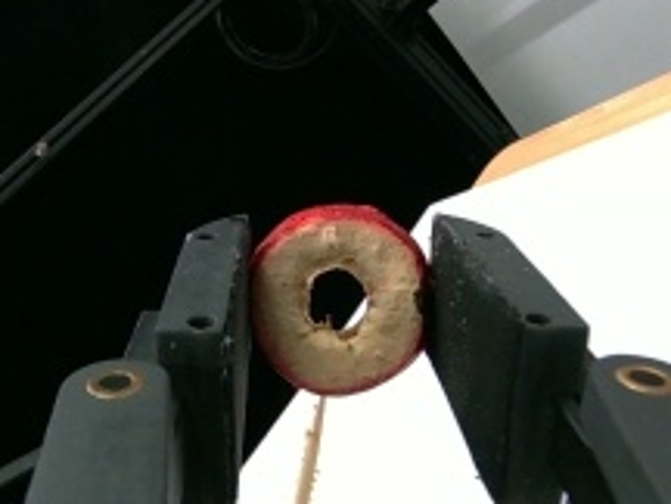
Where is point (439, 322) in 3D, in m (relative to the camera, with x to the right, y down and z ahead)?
(0.016, 0.011, 0.107)

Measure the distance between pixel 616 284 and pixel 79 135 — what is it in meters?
1.124

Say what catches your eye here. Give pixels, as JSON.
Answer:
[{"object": "cored red fruit ring", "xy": [340, 297]}, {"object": "skewer", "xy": [302, 502]}]

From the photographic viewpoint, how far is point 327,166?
1472mm

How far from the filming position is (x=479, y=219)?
1.675ft

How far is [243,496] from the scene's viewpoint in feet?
1.511

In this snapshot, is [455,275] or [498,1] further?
[498,1]

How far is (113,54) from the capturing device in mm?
1293

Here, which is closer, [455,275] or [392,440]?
[455,275]

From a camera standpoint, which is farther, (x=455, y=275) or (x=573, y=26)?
(x=573, y=26)

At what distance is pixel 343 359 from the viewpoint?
0.109 meters

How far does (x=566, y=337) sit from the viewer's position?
7.5cm

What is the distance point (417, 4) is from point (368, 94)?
0.231 meters

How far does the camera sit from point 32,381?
1152 millimetres

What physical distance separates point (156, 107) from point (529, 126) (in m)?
0.991

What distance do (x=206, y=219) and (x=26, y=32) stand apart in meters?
0.491

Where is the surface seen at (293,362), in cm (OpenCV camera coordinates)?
(-0.7, 1.8, 10.9)

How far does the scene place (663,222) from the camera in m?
0.328
